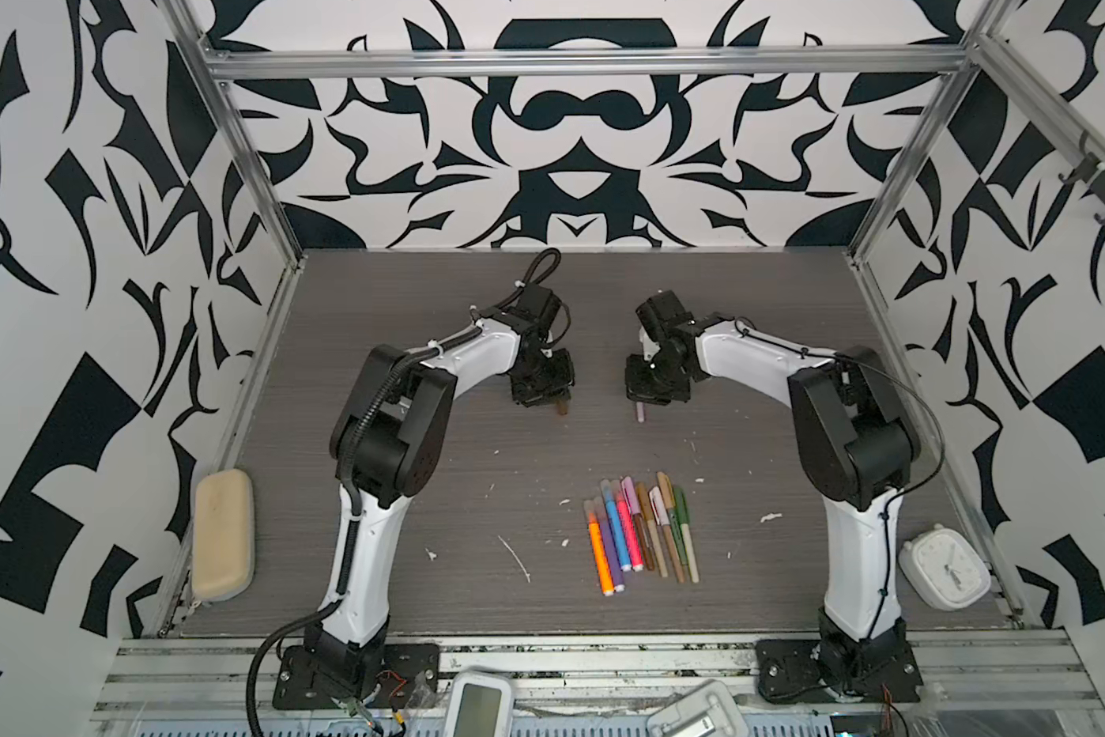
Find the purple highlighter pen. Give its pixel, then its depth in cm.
(612, 554), 84.0 cm
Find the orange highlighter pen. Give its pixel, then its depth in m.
(599, 554), 0.839 m
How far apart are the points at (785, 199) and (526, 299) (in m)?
0.636
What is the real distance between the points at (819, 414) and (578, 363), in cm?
44.1
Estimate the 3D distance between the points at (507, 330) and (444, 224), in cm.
55.5
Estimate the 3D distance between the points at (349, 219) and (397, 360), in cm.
69.5
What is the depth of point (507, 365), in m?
0.748
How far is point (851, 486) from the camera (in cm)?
54.4
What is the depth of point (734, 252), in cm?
126.0
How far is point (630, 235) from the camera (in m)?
1.229
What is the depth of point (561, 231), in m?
1.237
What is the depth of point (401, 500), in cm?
58.6
